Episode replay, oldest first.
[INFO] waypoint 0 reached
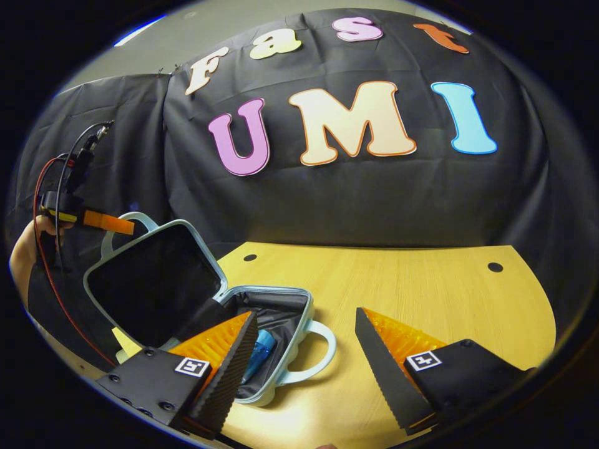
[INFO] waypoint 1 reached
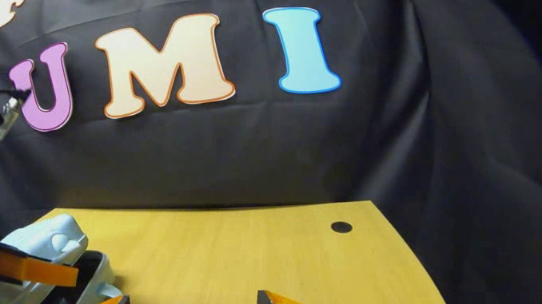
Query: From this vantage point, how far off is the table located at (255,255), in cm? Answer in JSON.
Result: {"estimate_cm": 53.1}
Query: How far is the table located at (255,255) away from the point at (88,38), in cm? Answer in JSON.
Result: {"estimate_cm": 84.6}
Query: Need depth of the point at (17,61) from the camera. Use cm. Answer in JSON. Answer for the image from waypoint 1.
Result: {"estimate_cm": 51.3}
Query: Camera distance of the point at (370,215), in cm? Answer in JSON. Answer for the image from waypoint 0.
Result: {"estimate_cm": 63.9}
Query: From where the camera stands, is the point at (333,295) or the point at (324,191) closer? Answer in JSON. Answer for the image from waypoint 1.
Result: {"estimate": "point at (333,295)"}
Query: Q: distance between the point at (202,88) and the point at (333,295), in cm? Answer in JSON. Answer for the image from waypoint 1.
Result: {"estimate_cm": 63.9}
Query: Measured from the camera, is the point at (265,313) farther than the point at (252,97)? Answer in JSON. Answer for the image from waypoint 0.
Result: {"estimate": false}
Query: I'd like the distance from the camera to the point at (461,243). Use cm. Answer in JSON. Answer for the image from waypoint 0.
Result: {"estimate_cm": 54.6}
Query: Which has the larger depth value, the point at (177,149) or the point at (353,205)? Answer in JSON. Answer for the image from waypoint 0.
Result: {"estimate": "point at (177,149)"}
